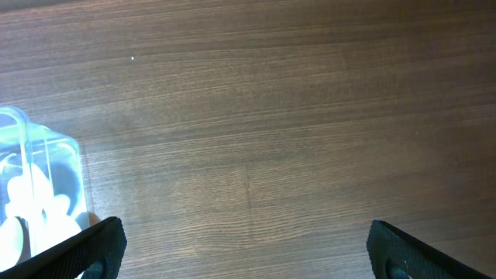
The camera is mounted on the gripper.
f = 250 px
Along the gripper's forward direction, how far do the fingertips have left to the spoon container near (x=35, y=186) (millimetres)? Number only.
192
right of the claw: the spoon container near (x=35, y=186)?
nope
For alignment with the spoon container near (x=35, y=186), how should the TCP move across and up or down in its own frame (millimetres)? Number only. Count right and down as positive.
-273, 118
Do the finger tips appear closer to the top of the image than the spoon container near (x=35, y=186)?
nope
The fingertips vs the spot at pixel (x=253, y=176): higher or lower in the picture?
lower
